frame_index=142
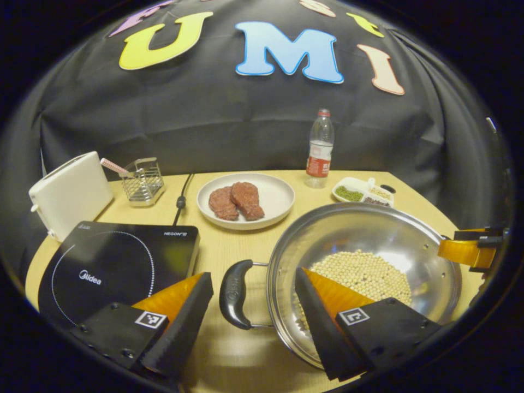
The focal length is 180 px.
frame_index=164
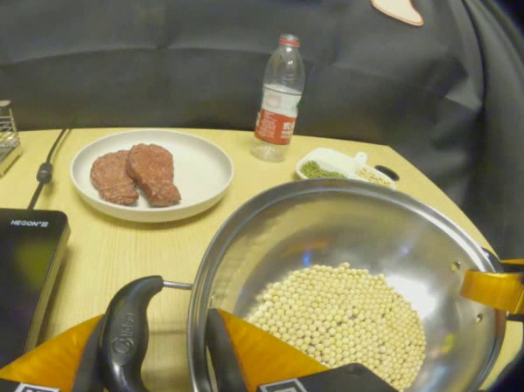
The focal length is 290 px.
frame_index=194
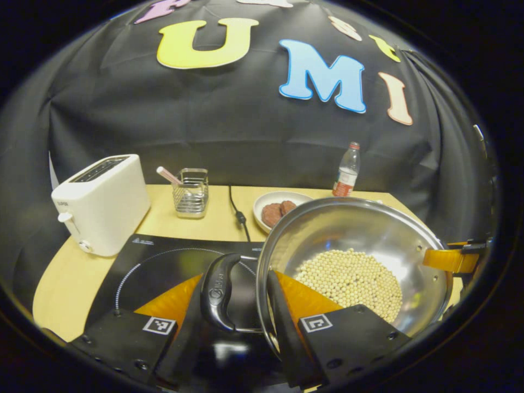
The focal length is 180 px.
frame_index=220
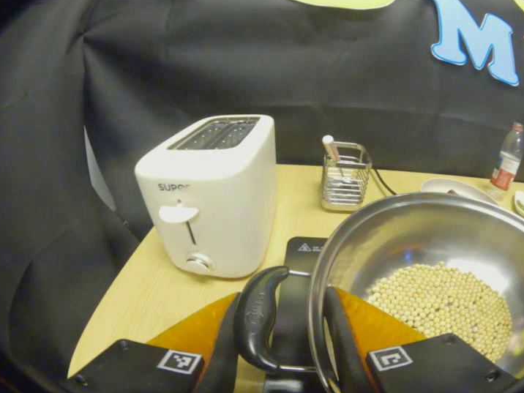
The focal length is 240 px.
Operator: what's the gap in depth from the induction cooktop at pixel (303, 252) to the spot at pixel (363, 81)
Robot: 162mm
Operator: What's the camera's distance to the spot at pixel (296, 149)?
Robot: 553mm
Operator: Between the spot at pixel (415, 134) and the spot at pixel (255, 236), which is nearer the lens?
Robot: the spot at pixel (255, 236)
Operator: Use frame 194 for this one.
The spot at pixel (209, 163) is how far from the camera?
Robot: 555mm
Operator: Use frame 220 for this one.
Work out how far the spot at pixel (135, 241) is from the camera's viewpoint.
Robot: 679mm
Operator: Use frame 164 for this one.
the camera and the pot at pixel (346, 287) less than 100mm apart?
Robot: no
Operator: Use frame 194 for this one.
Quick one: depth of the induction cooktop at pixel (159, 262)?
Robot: 226mm
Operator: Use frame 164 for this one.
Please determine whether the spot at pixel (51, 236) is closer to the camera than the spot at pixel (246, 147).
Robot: yes
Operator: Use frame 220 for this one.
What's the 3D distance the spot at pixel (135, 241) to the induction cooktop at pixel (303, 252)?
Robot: 627mm
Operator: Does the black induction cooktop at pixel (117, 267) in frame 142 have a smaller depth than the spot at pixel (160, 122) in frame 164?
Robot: yes
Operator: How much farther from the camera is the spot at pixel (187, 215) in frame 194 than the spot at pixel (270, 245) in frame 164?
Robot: 192mm
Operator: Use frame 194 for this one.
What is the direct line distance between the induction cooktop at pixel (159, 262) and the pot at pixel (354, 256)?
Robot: 311mm
